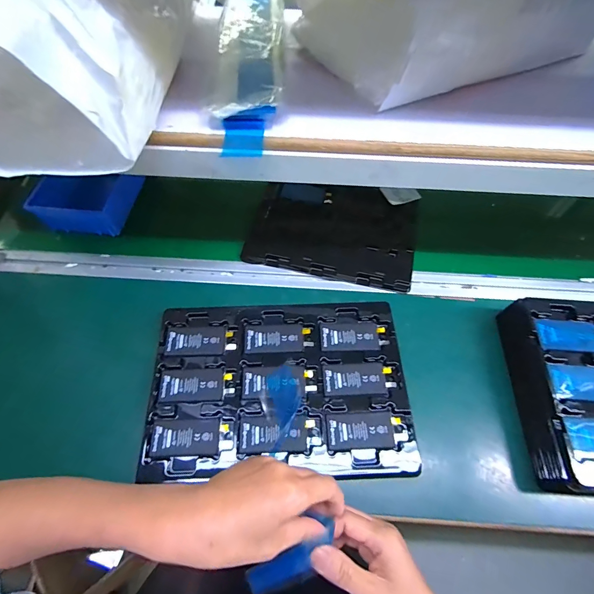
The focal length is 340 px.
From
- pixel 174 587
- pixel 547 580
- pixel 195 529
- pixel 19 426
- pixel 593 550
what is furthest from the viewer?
pixel 547 580

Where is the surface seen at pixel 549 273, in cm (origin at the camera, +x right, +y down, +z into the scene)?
(41.9, -4.0, 55.8)

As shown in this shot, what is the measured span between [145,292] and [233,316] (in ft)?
1.600

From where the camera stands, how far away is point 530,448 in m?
0.415

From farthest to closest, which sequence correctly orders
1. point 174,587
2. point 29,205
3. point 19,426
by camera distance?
point 19,426, point 29,205, point 174,587

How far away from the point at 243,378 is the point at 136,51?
366 mm

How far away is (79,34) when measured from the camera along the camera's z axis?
0.255 m

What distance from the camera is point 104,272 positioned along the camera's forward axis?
55.4 centimetres

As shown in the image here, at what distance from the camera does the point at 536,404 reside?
1.356 ft

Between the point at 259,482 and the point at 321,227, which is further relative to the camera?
the point at 321,227

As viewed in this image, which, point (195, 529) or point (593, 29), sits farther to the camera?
point (593, 29)

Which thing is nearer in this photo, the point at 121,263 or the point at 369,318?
the point at 369,318

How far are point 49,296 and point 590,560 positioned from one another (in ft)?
5.815

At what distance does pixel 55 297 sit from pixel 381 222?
68.6cm

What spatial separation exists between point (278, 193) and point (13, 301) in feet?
1.817

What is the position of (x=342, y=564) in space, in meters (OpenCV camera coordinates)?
(0.038, 0.221, 0.278)

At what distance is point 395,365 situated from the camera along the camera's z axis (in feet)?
1.490

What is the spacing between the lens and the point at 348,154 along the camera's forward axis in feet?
1.184

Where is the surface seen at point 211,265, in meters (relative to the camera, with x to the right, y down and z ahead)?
(-0.139, -0.051, 0.549)

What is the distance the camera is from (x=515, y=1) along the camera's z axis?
328 mm

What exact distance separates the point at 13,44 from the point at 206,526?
0.352 meters

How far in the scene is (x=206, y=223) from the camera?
742 mm

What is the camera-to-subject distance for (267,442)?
40.8 cm
